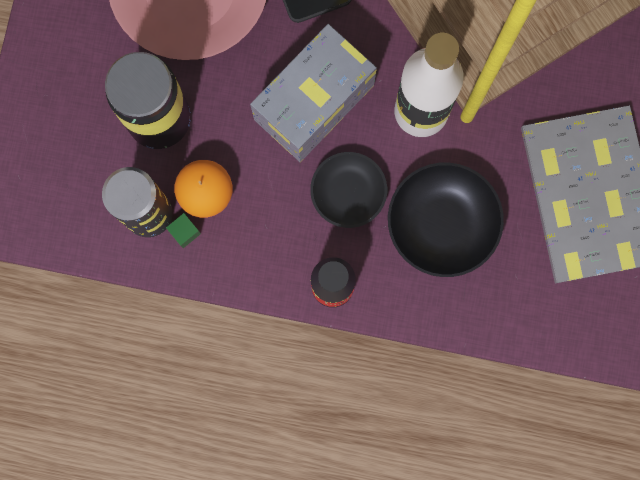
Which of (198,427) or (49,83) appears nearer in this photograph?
(49,83)

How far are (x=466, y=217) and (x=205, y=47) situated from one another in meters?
0.341

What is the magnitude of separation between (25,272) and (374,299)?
40.70 inches

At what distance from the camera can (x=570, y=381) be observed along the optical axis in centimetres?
206.9

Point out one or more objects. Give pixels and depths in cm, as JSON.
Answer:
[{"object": "bottle", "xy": [333, 282], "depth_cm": 114.5}, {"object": "bowl", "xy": [445, 219], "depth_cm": 125.9}]

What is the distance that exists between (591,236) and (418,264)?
0.625ft

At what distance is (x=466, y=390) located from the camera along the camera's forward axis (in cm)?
206.7

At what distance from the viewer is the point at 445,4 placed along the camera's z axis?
1124 mm

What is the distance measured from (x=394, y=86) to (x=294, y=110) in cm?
13.9

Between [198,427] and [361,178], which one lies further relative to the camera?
[198,427]

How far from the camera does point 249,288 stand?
125.4 cm

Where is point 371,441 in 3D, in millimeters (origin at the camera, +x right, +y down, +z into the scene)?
(91, 357, 2056)

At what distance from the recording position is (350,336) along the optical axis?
208.1 cm

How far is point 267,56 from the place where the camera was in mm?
1288

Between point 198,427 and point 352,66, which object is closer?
point 352,66

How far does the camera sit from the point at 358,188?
4.147 feet

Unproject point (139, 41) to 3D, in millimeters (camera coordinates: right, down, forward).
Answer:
(-197, -217, 1268)

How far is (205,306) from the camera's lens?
2089 mm
